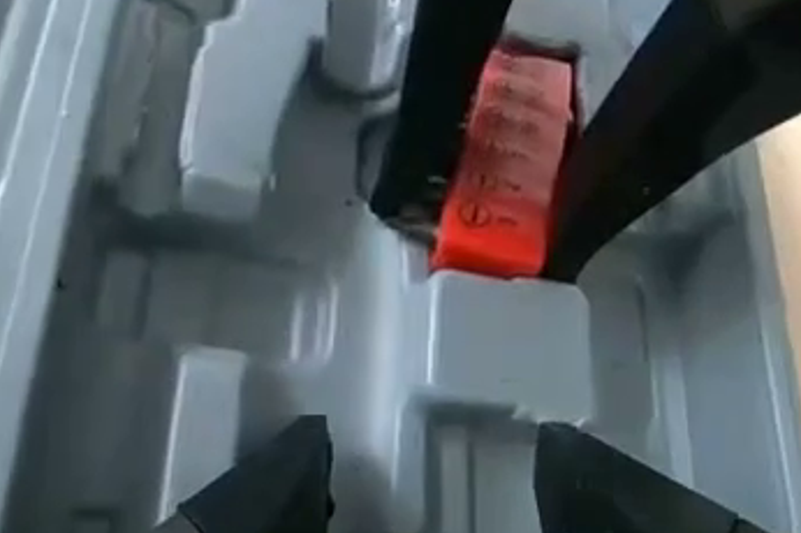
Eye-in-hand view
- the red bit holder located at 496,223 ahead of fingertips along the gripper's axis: 1 centimetre
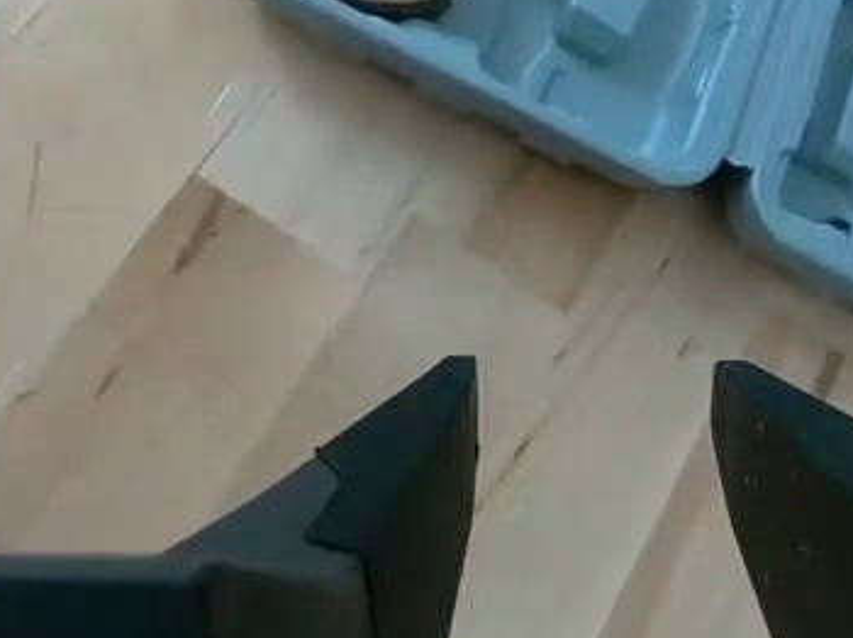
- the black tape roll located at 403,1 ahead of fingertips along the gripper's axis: 8 centimetres
